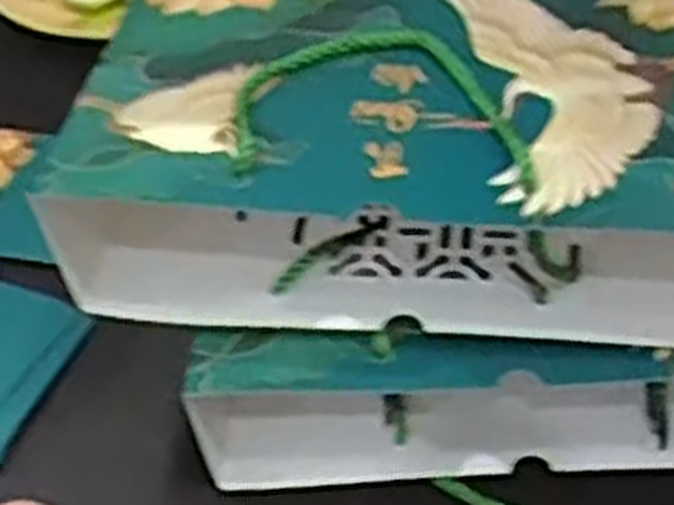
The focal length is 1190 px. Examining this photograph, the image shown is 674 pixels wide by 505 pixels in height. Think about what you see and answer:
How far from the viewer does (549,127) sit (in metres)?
0.44

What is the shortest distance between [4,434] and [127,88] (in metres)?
0.16

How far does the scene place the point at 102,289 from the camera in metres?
0.47

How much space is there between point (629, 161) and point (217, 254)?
0.570 ft

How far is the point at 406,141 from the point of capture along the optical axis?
1.438 feet

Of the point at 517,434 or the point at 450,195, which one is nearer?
the point at 450,195

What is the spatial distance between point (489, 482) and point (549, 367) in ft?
0.20

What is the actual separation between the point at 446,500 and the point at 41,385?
0.18 metres

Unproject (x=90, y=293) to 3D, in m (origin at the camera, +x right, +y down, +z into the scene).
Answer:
(-0.097, 0.016, 0.469)

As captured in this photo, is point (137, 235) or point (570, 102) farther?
point (137, 235)

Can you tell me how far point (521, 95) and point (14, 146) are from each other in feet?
1.10

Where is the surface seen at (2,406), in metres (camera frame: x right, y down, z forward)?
(-0.146, 0.067, 0.520)

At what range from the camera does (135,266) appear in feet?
1.59

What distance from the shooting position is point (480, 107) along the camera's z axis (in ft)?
1.46

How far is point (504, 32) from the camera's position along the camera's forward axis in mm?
478

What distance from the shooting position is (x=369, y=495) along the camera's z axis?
48.1 centimetres

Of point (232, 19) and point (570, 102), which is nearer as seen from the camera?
point (570, 102)

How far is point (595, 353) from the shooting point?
442 mm

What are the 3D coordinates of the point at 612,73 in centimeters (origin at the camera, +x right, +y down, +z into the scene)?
(10.6, -6.9, 45.7)

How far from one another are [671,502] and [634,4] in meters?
0.20

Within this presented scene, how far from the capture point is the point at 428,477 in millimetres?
481
